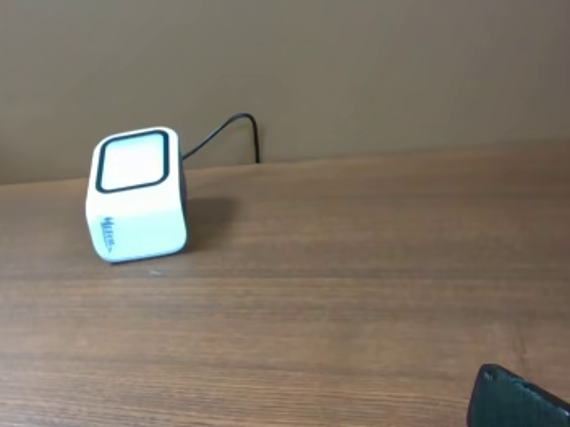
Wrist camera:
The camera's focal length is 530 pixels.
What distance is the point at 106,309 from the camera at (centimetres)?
42.2 centimetres
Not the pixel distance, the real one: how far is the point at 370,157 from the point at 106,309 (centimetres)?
34.3 centimetres
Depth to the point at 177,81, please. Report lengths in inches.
23.4 inches
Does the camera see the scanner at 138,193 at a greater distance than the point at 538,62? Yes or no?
No
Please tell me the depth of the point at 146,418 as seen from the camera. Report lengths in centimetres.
32.2 centimetres
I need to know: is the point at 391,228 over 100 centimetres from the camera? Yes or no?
No
